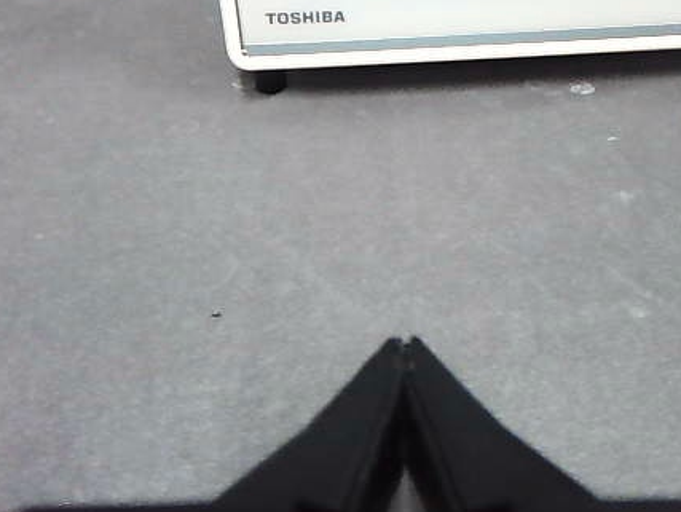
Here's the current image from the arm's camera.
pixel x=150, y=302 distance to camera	0.30 metres
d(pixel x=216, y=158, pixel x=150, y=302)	0.11 metres
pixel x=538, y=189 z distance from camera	0.35 metres
